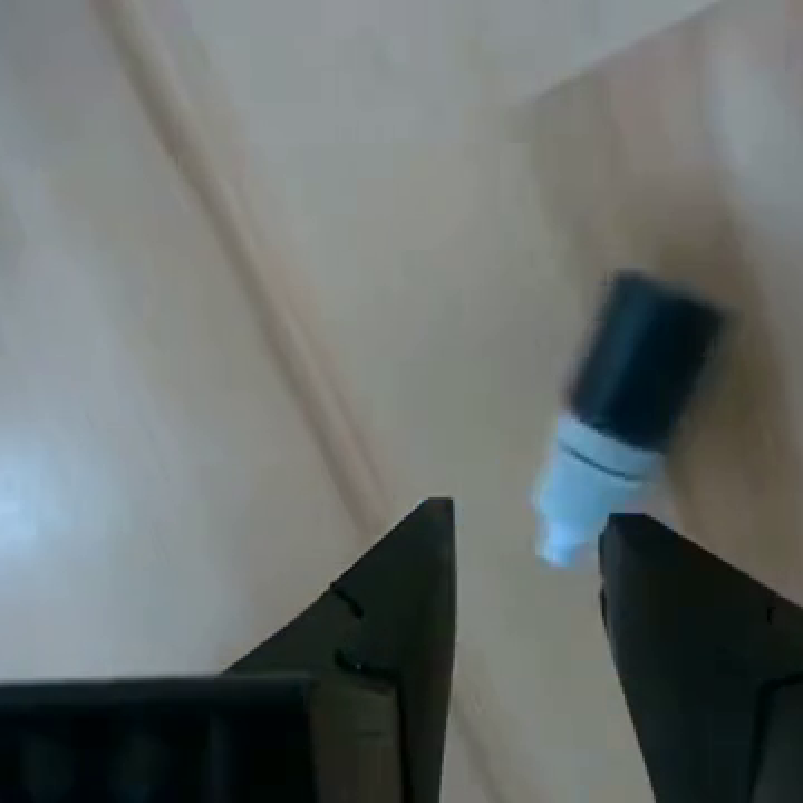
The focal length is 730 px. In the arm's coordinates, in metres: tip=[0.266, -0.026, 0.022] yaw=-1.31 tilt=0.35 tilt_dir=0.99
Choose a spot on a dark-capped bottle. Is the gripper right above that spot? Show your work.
Dark-capped bottle: pixel (627, 413)
Where the gripper would land: (546, 518)
Error right in the image ~ 0.013 m
Error up in the image ~ 0.018 m
Image right, in the arm's axes = (cos(yaw), sin(yaw)) = (cos(-1.31), sin(-1.31)) = (0.258, -0.966)
Image up, in the arm's axes = (-sin(yaw), cos(yaw)) = (0.966, 0.258)
Move = error right * image right + error up * image up = 0.013 * (0.258, -0.966) + 0.018 * (0.966, 0.258) = (0.021, -0.008) m
Target = tip + move = (0.266, -0.026) + (0.021, -0.008) = (0.287, -0.034) m
Distance to move = sqrt(0.021**2 + (-0.008)**2) = 0.022 m
Lined up (within 0.02 m)? 0.022 >= 0.02, so no
